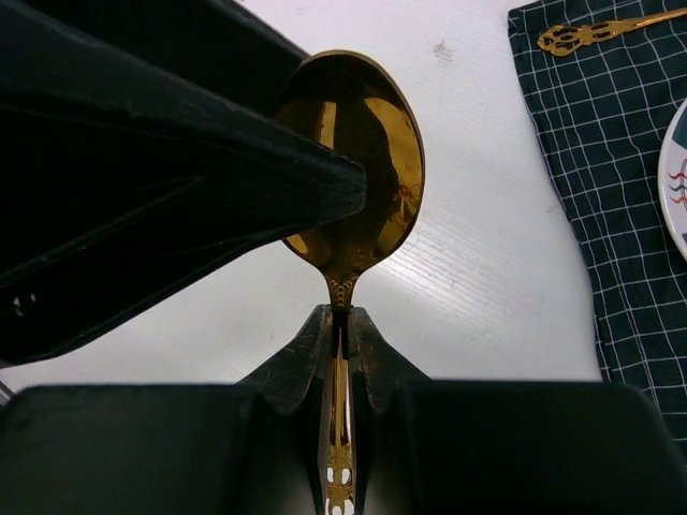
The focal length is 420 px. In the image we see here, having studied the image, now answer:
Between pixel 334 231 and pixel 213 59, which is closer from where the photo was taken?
pixel 213 59

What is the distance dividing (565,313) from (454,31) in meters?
0.235

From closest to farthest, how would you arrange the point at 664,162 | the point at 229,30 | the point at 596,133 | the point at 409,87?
the point at 229,30 → the point at 664,162 → the point at 596,133 → the point at 409,87

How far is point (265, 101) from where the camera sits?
10.5 centimetres

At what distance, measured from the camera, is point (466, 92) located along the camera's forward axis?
32.8cm

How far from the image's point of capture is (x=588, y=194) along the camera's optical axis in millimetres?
291

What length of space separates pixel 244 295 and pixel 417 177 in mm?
255

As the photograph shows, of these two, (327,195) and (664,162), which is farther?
(664,162)

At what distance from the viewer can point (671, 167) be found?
27.2cm

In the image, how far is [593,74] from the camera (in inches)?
12.07

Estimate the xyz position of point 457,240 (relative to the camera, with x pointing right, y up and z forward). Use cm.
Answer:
(8.7, 1.1, 31.2)

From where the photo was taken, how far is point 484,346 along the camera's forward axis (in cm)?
29.7

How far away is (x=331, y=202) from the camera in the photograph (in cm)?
9.6

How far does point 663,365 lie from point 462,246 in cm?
14.6

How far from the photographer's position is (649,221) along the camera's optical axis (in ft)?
0.922

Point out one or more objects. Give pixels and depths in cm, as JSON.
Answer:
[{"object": "gold spoon", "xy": [389, 161], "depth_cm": 10.8}]

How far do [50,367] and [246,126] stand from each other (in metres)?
0.399

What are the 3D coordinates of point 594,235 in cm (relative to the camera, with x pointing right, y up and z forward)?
(17.3, 1.4, 28.6)
